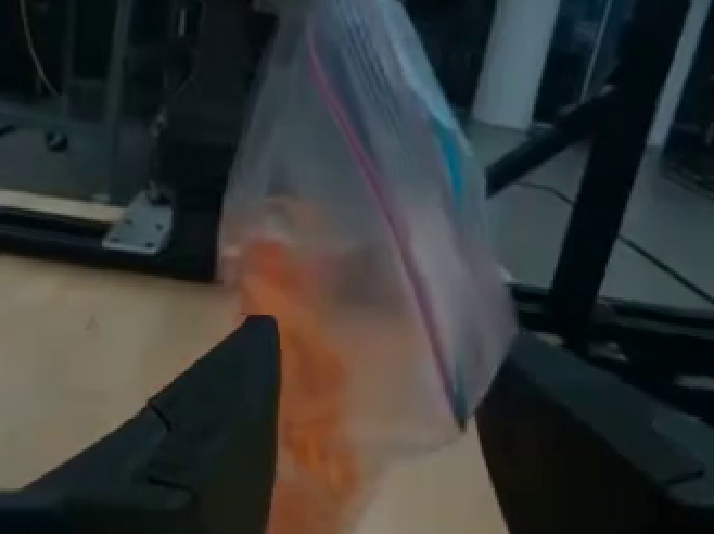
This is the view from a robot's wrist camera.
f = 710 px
Tell me the sideways offset of the bag near <367, 242> relative to the end effector.
left 3 mm

In the gripper frame, what's the up/down move from the current aim to the bag near <367, 242>?
up 16 mm

